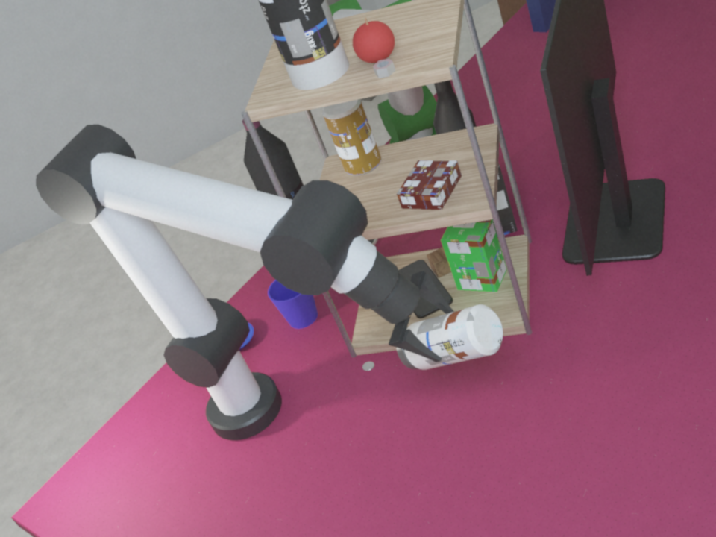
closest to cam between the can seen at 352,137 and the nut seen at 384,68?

the nut

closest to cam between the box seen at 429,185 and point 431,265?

the box seen at 429,185

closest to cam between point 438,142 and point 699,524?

point 699,524

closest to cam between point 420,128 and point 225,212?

point 225,212

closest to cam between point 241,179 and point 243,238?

point 243,238

